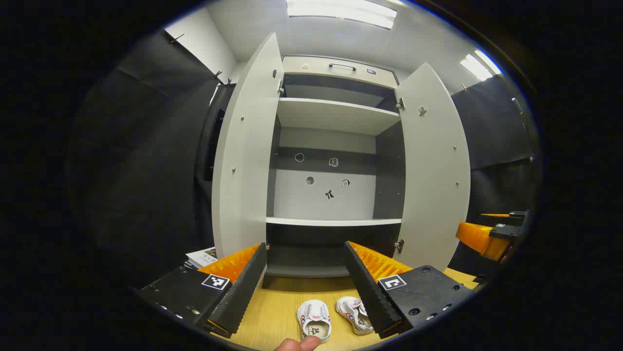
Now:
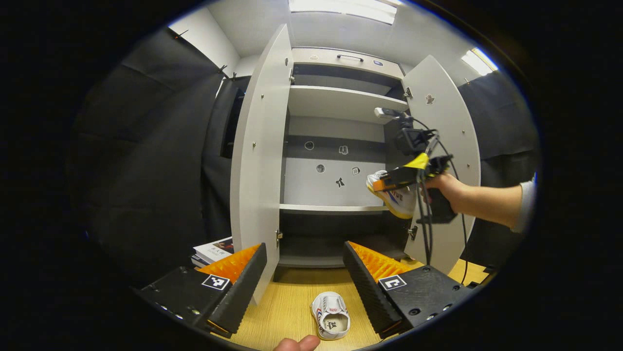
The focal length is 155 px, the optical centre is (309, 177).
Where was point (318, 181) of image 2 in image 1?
[307, 193]
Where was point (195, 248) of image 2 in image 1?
[188, 255]
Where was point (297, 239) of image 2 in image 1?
[285, 249]
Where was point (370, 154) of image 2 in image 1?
[361, 166]
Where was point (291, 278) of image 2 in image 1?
[278, 286]
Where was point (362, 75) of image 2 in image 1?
[354, 85]
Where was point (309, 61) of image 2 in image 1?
[300, 71]
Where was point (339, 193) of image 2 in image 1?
[328, 206]
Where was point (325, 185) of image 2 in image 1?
[314, 198]
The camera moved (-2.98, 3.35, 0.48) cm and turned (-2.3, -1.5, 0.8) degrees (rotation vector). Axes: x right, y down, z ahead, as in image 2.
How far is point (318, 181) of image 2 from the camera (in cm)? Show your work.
Match in image 1: (307, 193)
Lens distortion: small
Without the rotation = (307, 193) rotated by (2.3, 1.5, -0.8) degrees = (311, 187)
Shift in x = 311 - 318 = -7 px, too small to triangulate
Estimated depth: about 68.6 cm
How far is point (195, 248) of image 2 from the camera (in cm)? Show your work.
Match in image 1: (188, 255)
Lens distortion: too large to triangulate
Estimated depth: about 41.4 cm
